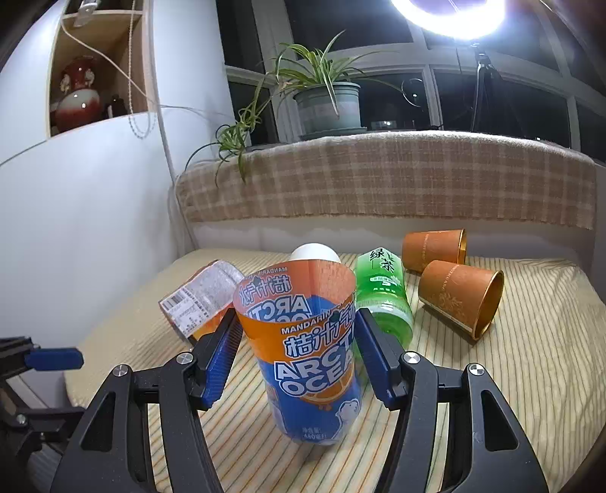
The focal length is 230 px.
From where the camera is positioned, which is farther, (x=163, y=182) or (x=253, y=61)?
(x=253, y=61)

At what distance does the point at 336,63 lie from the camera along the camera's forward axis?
37.4 centimetres

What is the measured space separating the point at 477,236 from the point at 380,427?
0.320 m

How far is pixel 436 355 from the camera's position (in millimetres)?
177

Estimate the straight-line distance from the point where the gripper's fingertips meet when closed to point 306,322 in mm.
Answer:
45

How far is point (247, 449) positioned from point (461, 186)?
0.404 m

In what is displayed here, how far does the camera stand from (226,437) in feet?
0.464

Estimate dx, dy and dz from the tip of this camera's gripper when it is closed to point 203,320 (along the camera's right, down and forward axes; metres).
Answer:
(-0.096, 0.032, 0.084)

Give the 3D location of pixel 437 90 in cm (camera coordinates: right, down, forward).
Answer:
(60.4, -70.6, 69.8)

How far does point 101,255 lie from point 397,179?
58.9 cm

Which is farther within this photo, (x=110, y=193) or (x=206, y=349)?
(x=110, y=193)

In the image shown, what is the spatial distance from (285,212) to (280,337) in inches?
14.08

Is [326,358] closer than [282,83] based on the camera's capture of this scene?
Yes

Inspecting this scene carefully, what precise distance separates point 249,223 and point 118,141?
0.382 m

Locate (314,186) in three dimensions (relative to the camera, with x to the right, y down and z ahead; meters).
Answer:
(0.026, -0.112, 0.385)

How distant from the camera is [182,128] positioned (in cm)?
51.9

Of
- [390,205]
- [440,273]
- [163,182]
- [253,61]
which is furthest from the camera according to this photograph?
[253,61]

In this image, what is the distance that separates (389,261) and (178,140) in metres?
0.592

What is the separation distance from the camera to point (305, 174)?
381mm

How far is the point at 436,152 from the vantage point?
0.893 feet

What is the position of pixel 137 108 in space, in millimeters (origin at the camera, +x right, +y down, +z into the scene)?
(-398, -353, 388)

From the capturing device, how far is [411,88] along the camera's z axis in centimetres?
76.5

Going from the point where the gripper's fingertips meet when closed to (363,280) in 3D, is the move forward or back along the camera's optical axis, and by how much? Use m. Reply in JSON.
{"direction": "forward", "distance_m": 0.091}

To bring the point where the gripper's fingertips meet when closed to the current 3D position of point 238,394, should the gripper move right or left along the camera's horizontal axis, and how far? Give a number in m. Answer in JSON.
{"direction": "left", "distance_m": 0.058}

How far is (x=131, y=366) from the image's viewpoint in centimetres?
21.6

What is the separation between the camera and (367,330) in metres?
0.096

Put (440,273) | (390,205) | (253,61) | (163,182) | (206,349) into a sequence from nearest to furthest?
(206,349), (440,273), (390,205), (163,182), (253,61)
